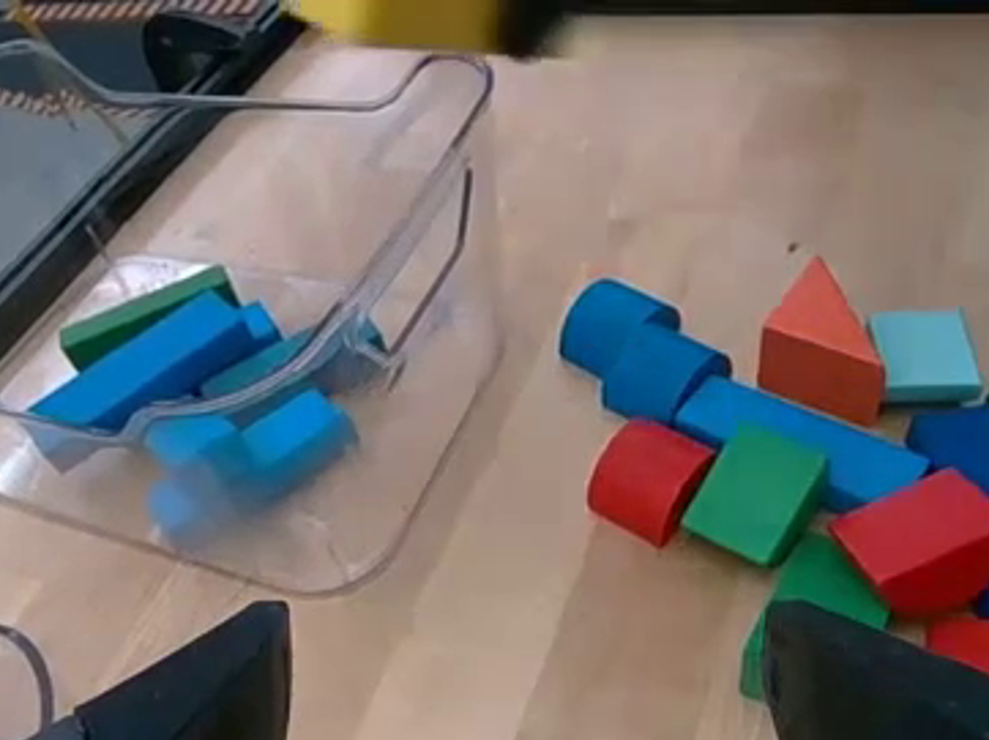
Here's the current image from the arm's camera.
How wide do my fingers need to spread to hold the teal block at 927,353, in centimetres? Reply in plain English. The true width of the teal block at 927,353 is 2.8 centimeters.
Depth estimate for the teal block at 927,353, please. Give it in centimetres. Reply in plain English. From where the picture was taken, the teal block at 927,353 is about 28.4 centimeters away.
